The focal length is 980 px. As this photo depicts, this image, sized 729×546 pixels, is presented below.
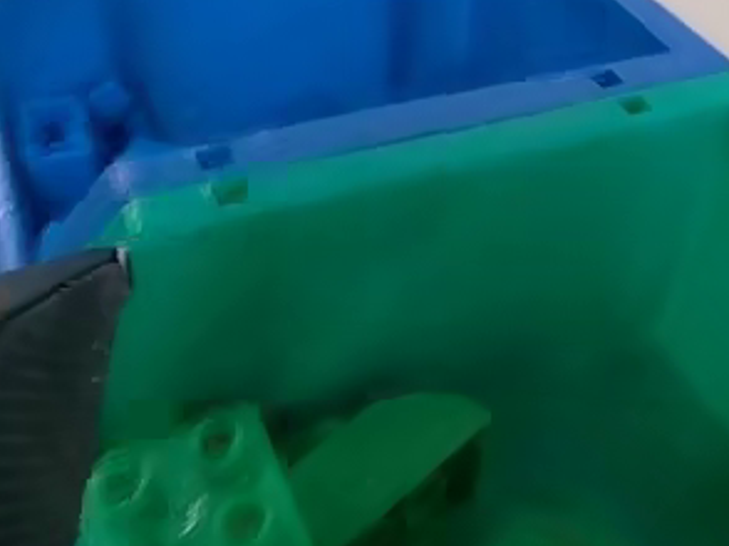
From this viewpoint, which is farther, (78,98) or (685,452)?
(78,98)

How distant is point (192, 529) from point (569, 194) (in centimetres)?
10.0

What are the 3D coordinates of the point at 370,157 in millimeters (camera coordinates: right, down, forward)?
(1, -22, 185)

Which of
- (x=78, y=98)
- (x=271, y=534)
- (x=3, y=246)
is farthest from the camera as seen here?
(x=78, y=98)

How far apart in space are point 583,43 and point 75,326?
0.637 feet

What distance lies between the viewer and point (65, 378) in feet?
0.279

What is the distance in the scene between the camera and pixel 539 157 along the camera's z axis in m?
0.194

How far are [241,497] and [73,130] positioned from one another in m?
0.131

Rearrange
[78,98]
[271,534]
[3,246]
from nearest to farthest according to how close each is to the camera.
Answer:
[271,534], [3,246], [78,98]

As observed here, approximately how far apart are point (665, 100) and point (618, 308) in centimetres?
5.2

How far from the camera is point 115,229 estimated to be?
0.572ft

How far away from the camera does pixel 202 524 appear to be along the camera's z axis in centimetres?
15.9

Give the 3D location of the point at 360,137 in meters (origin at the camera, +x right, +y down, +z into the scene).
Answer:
(0.000, -0.026, 0.189)

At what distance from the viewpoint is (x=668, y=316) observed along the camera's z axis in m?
0.233

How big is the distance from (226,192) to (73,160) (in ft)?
0.272

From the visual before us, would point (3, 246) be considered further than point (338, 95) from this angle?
No

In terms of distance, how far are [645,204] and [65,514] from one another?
16.0 cm

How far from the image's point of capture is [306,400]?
208 millimetres

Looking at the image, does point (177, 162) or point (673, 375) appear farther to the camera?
point (673, 375)

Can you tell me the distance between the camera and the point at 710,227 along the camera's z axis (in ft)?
0.707

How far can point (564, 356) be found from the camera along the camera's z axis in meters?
0.232

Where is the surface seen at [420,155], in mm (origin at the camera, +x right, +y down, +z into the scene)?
(11, -23, 187)

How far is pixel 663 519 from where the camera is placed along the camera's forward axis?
20.6cm
